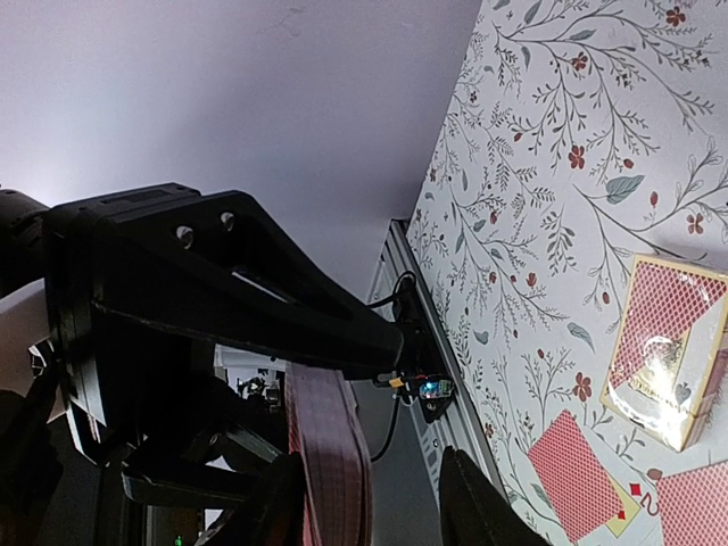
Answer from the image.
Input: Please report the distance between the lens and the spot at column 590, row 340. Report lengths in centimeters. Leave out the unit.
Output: 22.9
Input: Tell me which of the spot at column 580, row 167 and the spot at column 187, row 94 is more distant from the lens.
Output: spot at column 187, row 94
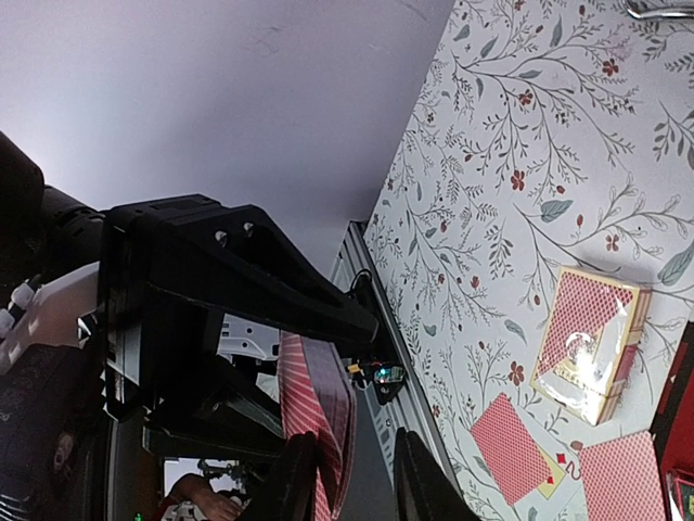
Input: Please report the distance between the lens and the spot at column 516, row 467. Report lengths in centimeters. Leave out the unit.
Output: 25.4
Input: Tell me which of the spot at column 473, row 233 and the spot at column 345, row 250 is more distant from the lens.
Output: spot at column 345, row 250
